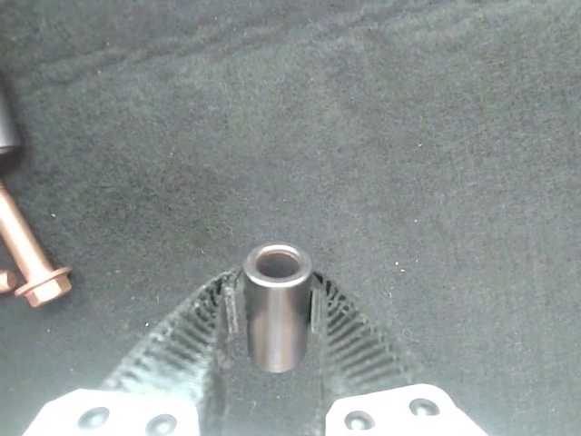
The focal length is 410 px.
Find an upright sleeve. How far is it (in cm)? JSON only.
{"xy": [275, 314], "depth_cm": 11.6}
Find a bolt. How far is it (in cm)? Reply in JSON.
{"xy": [26, 249], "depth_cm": 17.1}
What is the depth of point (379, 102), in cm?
16.8
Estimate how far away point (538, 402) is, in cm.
18.4
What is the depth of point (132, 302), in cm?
18.0
